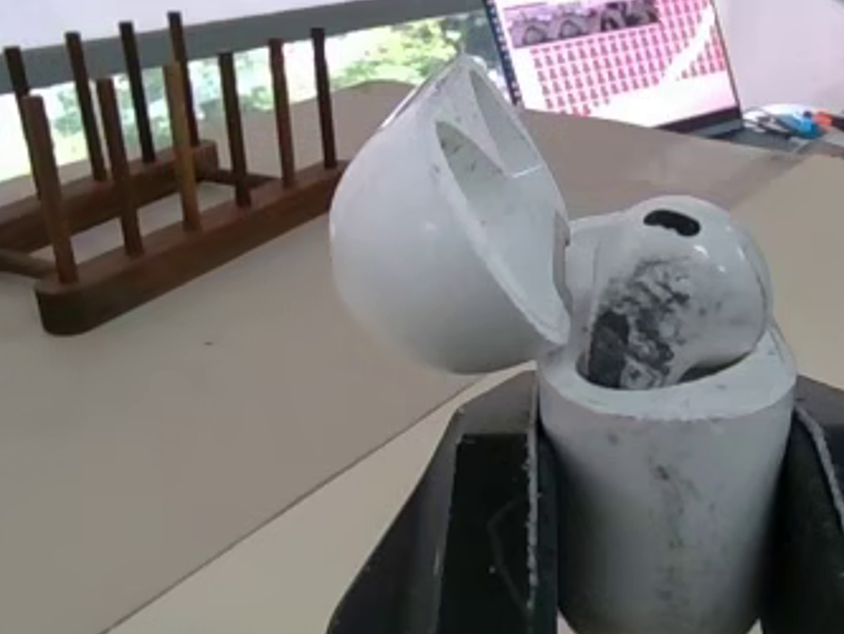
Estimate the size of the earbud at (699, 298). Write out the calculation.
Physical size ≈ 1.5 cm
Edges: (591, 285), (772, 307)
Size in pixels = sqrt((772 - 591)^2 + (307 - 285)^2) = 182 px
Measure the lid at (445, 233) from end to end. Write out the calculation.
Physical size ≈ 2.1 cm
Edges: (385, 120), (515, 364)
Size in pixels = sqrt((515 - 385)^2 + (364 - 120)^2) = 276 px
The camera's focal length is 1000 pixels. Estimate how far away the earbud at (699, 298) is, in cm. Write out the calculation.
Distance from the camera = focal length * physical size / size in pixels = 1000 * 1.5 / 182 = 8.2 cm
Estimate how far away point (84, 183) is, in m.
0.494
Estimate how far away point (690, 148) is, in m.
0.636
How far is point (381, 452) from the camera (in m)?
0.319
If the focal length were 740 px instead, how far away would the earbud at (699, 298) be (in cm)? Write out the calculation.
Distance from the camera = focal length * physical size / size in pixels = 740 * 1.5 / 182 = 6.1 cm
